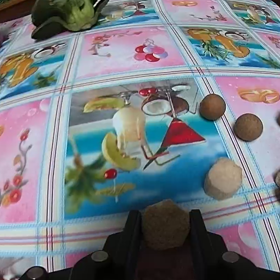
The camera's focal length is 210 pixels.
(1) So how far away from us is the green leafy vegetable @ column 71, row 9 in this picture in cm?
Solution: 22.8 centimeters
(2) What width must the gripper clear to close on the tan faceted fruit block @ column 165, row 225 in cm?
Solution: 2.5 centimeters
